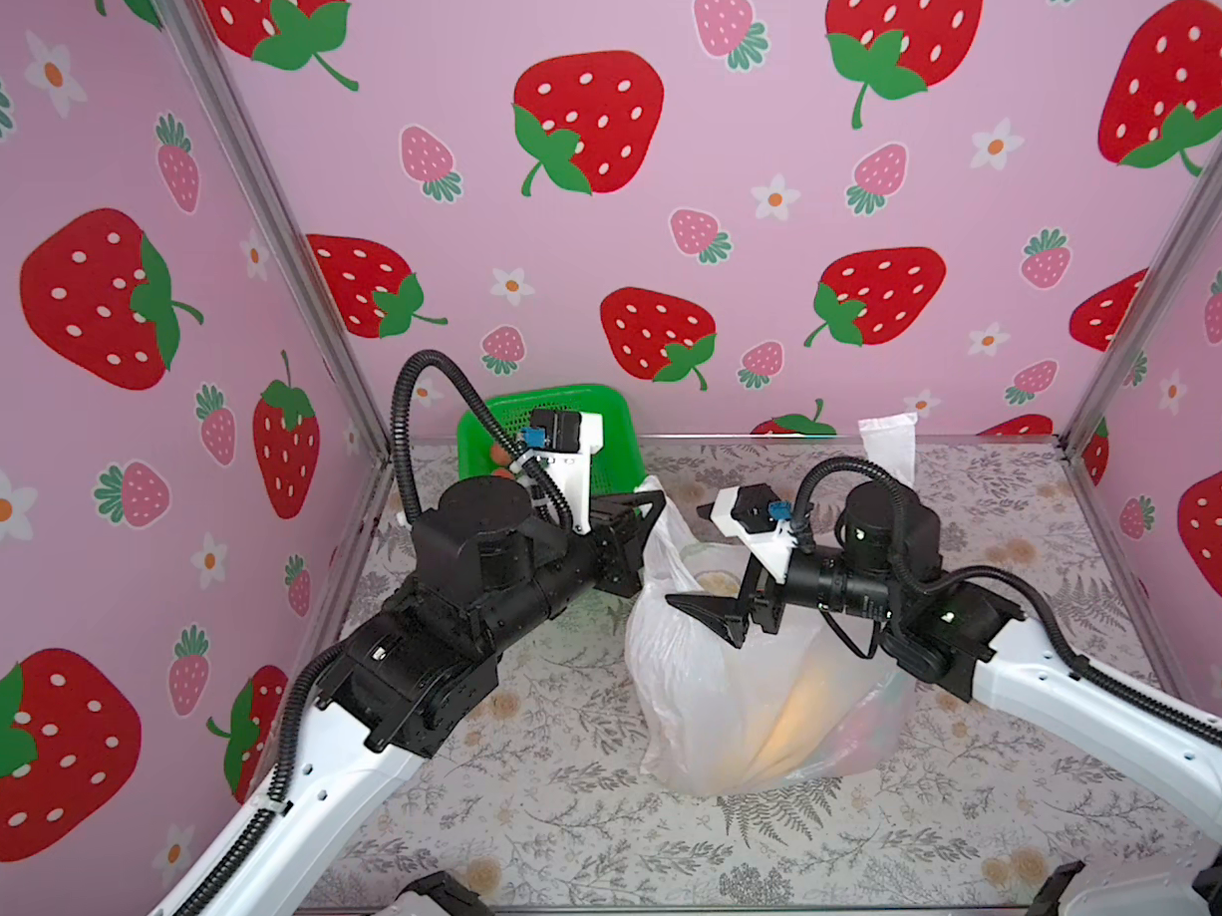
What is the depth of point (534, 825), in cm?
84.6
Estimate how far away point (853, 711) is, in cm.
81.3
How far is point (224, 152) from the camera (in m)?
0.862
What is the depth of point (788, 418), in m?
1.250
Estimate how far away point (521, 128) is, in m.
0.885
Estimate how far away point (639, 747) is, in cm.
90.2
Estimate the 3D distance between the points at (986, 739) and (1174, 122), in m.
0.787
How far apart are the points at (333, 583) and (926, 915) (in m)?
0.924
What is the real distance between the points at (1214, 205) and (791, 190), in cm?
53.7
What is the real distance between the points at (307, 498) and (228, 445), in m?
0.193
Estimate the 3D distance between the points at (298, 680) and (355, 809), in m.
0.085
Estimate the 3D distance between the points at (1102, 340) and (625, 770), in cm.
95.6
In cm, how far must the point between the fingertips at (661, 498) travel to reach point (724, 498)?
6.7
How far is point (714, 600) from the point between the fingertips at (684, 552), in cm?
8.0
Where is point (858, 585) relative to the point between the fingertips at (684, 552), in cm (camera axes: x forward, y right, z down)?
-8.2, 14.6, 2.3
